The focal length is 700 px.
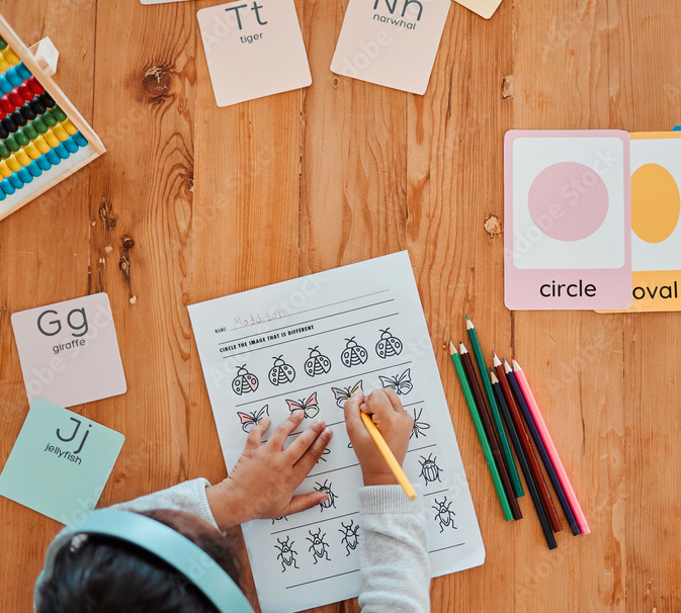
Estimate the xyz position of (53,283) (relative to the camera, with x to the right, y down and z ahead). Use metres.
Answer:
(-0.37, -0.03, 0.89)

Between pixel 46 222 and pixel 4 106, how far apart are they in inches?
6.8

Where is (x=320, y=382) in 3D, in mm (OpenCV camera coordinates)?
(-26, 96, 879)

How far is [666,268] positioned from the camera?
0.90 metres

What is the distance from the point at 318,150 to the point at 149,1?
29 cm

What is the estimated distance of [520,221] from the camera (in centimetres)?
90

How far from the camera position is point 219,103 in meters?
0.91

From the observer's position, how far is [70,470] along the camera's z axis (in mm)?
862

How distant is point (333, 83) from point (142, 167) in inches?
10.6

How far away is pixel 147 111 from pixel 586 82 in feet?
1.87

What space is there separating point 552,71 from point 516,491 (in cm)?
54

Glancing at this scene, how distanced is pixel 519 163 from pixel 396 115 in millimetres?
169

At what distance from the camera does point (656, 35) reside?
0.93 m

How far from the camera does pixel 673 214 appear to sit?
2.97ft

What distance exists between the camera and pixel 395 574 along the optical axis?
2.65 ft

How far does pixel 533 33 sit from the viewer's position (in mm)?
926

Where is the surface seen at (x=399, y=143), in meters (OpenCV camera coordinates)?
(0.08, -0.21, 0.92)

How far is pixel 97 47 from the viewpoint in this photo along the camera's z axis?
908 millimetres
